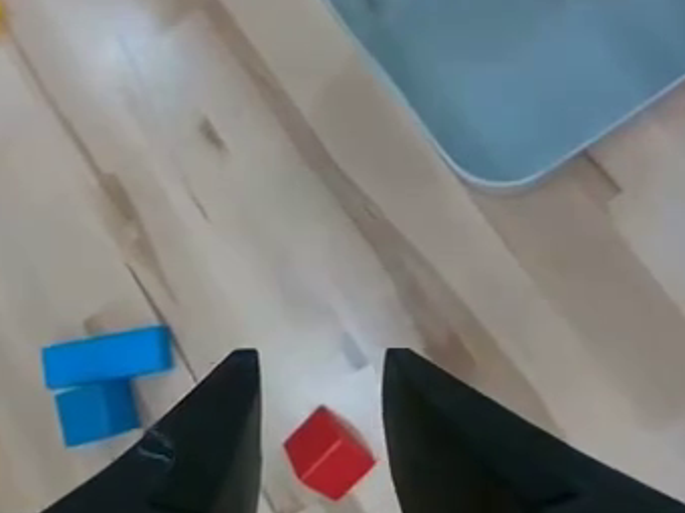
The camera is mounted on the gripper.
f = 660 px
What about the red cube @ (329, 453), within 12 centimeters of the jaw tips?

No.

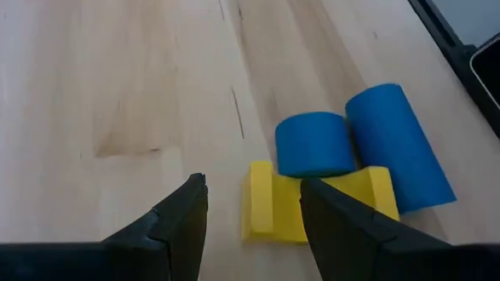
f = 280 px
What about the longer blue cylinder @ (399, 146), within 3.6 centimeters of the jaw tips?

No.

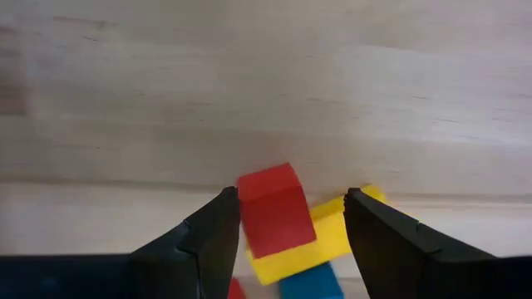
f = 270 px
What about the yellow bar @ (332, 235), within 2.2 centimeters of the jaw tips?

No.

